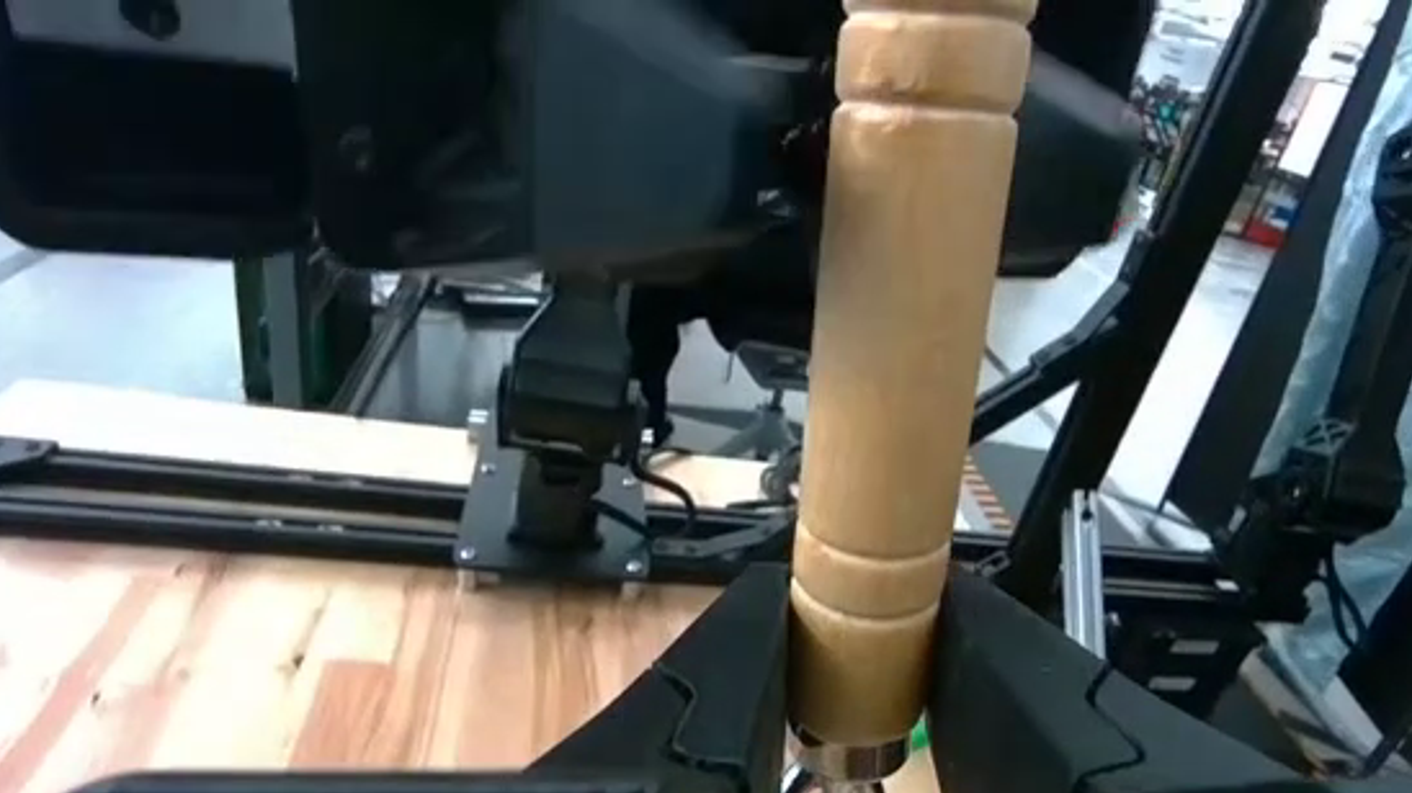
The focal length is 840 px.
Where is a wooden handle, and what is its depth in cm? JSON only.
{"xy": [931, 52], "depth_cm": 7.0}
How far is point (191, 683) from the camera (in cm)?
43.4
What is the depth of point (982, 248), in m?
0.079
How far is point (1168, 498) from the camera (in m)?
2.793
